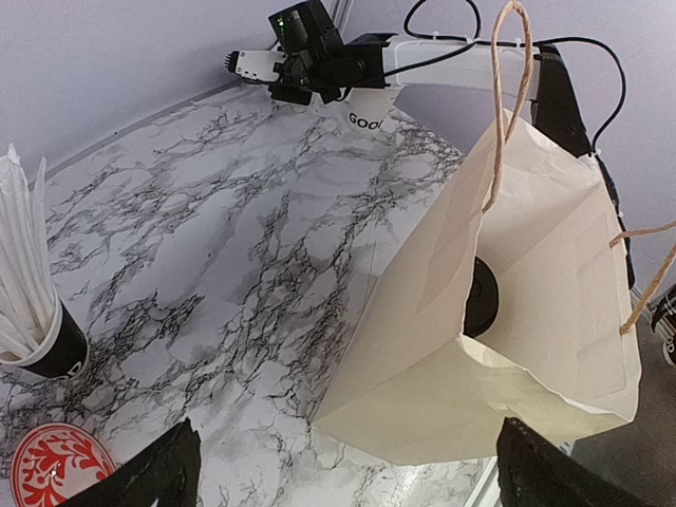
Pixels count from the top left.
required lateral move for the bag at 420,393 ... right
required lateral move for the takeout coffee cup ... left
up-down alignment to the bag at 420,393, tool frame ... 4.0 cm down
